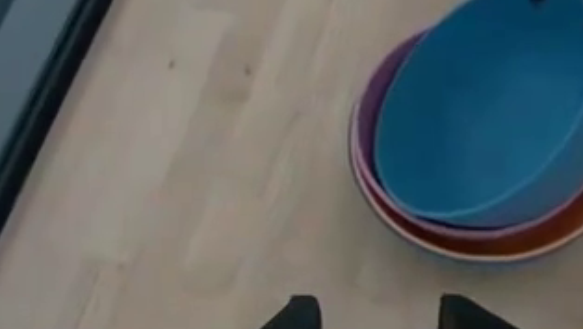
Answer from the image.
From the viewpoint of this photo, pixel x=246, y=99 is 50.2 centimeters away.
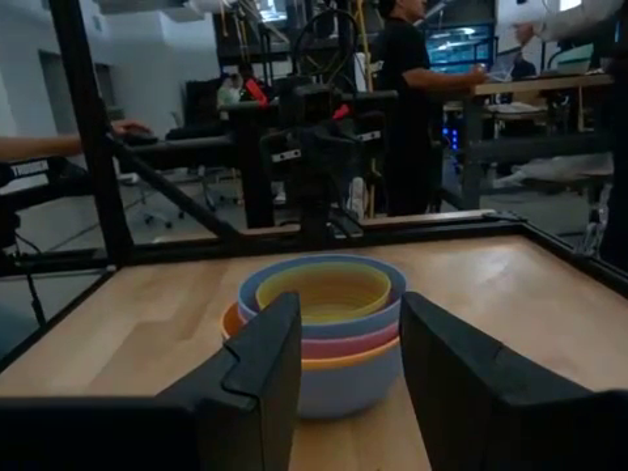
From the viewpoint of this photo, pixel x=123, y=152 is 73.3 centimeters away.
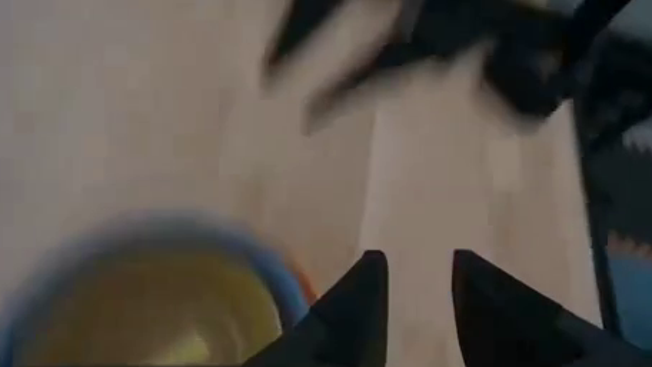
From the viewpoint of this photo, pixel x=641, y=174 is 153.7 centimeters away.
